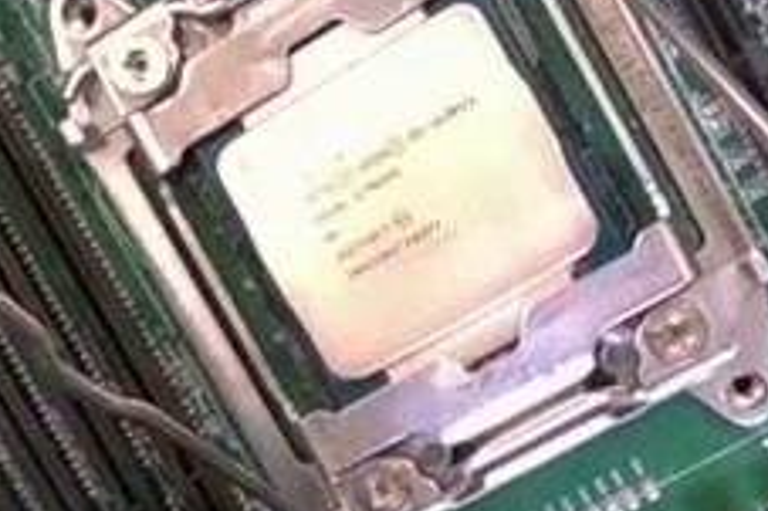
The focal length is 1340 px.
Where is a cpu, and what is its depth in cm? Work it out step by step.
Position in the image: (404, 187)
Opposite edges: (276, 278), (543, 112)
Size in pixels = √((543 − 276)² + (278 − 112)²) = 314 px
Actual size ≈ 4.3 cm
Depth = focal length × actual size / size in pixels = 1340 × 4.3 / 314 = 18.4 cm
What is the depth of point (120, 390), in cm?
20.2
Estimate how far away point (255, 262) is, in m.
0.194
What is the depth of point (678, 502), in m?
0.192
